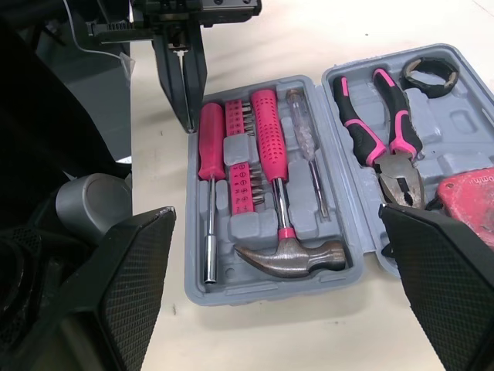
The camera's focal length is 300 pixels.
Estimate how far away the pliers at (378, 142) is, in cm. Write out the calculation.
Physical span ≈ 4.8 cm
Edge pixels: (354, 152), (414, 130)
Span in pixels = √((414 − 354)² + (152 − 130)²) = 64 px
Depth = focal length × physical span / span in pixels = 300 × 4.8 / 64 = 22.5 cm
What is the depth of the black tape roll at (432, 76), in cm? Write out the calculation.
Physical span ≈ 4.3 cm
Edge pixels: (403, 67), (454, 84)
Span in pixels = √((454 − 403)² + (84 − 67)²) = 54 px
Depth = focal length × physical span / span in pixels = 300 × 4.3 / 54 = 23.9 cm
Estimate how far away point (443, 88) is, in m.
0.248
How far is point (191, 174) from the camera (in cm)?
24.7
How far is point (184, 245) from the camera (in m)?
0.233
